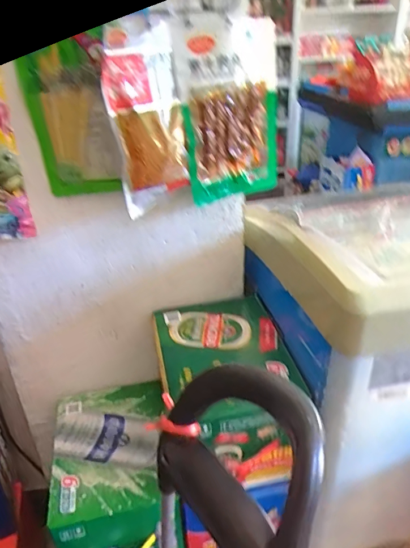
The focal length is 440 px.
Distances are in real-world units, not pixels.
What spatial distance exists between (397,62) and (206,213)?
6.971 feet

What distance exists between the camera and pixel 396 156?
227.3 cm

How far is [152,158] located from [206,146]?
3.68 inches

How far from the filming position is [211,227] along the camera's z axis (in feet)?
2.620

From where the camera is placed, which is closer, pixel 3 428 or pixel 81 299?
pixel 81 299

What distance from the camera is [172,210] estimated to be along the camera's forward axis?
28.89 inches

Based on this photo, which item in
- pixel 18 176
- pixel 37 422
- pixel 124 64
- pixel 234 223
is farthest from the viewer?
pixel 37 422

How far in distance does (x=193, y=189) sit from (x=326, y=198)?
515mm

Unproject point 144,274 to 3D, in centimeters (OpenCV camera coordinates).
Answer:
(-11.1, 0.2, 80.5)

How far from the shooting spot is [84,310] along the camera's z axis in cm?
82.6

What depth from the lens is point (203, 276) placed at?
82.0 cm

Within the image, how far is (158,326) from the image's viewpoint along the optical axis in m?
0.823

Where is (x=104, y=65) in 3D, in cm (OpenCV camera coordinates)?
(-13.2, -27.4, 57.4)

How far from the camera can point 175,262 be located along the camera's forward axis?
78.1cm

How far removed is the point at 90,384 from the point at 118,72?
61.7cm

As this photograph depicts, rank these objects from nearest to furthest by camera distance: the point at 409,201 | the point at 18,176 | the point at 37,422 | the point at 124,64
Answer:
the point at 124,64, the point at 18,176, the point at 37,422, the point at 409,201

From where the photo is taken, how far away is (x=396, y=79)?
7.450 ft

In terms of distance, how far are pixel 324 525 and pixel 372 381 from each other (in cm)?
33.0

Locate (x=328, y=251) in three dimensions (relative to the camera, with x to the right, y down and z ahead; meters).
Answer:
(0.195, -0.036, 0.688)

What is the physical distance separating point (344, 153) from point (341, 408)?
2.216m

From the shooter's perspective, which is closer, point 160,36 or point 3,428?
point 160,36

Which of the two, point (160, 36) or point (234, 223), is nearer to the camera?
point (160, 36)

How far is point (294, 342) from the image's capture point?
0.739 m
